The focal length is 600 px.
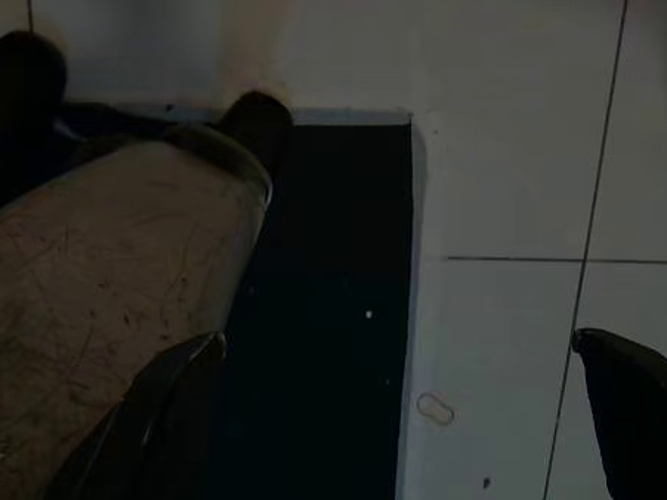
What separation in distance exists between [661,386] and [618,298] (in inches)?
26.93

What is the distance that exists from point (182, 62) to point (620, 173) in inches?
19.22

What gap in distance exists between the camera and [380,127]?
63.4 cm

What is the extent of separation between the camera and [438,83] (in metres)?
0.633

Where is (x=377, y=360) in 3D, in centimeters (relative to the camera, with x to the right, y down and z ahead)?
(5.2, 12.8, 69.5)

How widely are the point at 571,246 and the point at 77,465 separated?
0.681 metres

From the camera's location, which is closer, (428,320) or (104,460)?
(104,460)

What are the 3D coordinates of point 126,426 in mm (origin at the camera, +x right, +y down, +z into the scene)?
(-27, 23, 79)

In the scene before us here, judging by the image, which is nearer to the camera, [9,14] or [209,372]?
[209,372]

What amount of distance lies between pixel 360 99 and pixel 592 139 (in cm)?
26.3

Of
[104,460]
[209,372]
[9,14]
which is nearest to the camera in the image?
[104,460]

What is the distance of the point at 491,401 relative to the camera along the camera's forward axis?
2.363 ft

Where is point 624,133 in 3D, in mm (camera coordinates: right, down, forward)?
(325, -129, 660)

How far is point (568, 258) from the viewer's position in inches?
26.99

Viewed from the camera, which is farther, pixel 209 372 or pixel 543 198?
pixel 543 198

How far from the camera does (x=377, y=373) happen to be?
700 millimetres

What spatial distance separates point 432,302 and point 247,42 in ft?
1.113

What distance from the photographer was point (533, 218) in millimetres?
672

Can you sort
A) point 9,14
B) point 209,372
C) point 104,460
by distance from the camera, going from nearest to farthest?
point 104,460 → point 209,372 → point 9,14

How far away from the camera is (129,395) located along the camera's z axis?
0.282 feet

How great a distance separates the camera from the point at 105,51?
0.598 meters

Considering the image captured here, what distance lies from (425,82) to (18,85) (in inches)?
15.53

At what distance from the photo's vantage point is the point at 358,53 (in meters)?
0.620
